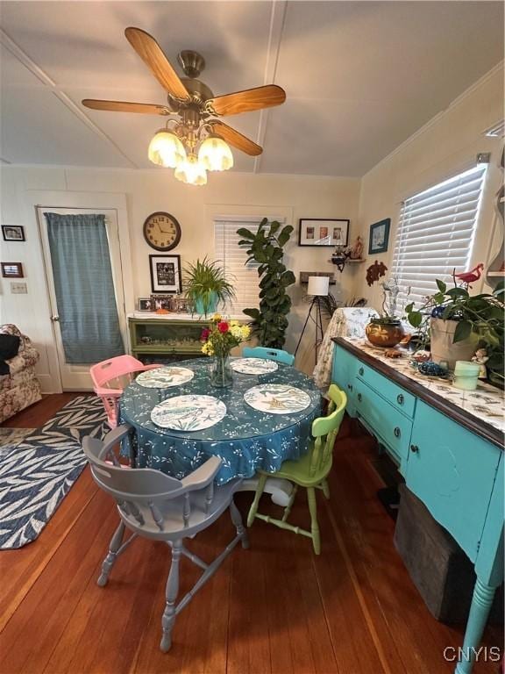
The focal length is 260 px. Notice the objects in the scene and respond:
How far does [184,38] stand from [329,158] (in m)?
1.66

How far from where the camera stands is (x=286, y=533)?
1527mm

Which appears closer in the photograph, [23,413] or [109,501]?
[109,501]

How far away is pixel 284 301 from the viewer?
286 cm

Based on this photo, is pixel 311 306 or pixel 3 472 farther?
pixel 311 306

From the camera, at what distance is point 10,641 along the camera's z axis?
3.44 feet

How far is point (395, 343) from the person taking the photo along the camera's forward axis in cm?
173

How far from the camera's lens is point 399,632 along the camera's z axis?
110 centimetres

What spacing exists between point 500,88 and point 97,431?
368 cm

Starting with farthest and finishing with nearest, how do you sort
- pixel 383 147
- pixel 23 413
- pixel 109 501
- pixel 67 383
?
pixel 67 383 > pixel 23 413 > pixel 383 147 > pixel 109 501

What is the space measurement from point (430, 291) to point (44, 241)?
3847 mm

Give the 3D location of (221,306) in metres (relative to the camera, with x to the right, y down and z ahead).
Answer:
(-0.38, -0.37, 3.15)

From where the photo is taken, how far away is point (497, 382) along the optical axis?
1.16 m

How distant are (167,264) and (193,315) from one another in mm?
690

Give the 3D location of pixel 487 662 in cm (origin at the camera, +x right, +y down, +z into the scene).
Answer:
(91, 126, 101)

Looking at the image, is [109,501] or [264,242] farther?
[264,242]

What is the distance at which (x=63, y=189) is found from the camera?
285 cm

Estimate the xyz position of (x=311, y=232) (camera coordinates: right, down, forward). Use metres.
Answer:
(0.69, -1.22, 3.05)

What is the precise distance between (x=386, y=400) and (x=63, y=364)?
3.57 m

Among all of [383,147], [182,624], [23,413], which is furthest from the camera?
[23,413]

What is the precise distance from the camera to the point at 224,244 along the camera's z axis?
10.0 ft

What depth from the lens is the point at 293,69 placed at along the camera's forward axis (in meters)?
1.39

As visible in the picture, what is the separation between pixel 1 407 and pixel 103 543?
196 cm
